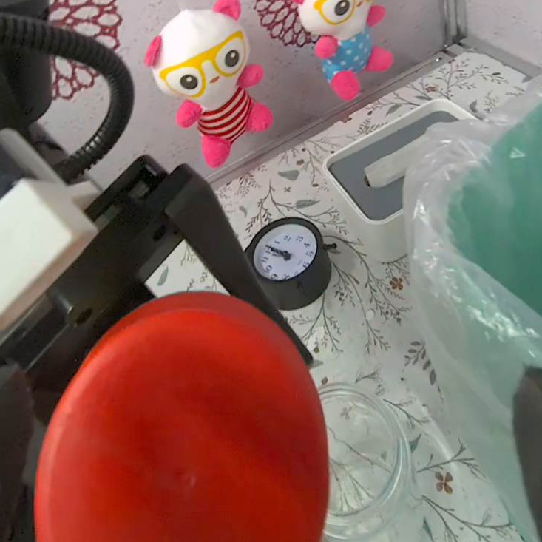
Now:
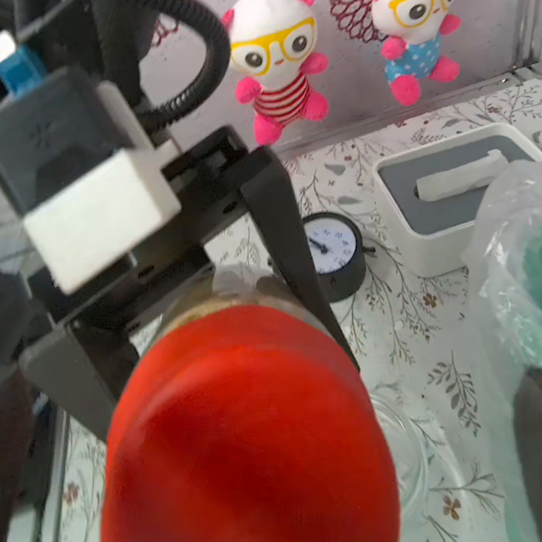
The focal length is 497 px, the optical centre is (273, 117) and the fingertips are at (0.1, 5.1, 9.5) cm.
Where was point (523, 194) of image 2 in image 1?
[441, 154]
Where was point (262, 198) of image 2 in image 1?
[189, 215]
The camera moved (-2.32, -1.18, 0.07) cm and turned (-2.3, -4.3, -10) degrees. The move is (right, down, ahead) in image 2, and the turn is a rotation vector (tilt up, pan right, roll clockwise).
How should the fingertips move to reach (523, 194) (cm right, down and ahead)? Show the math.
Same point in image 1: (441, 154)
Lens distortion: small
With the camera's turn undone = (441, 154) rotated by (2.3, 4.3, 10) degrees = (475, 167)
Disparity in x = 475 - 523 = -48 px
Pixels from centre = 475 - 273 = 202 px
Depth = (focal length * move right - pixels from centre * move ahead) / disparity = (497 * (-2.32) - 202 * 0.07) / (-48) = (-1153.04 - 14.14) / (-48) = -1167.18 / (-48) = 24.3 cm
Right of the camera ~ 12.3 cm
Down from the camera ~ 3.5 cm
Offset = (right, down, depth) - fingertips = (12.3, 3.5, 24.3) - (0.1, 5.1, 9.5) = (12.2, -1.6, 14.8) cm
Would the fingertips close on that exact spot? no
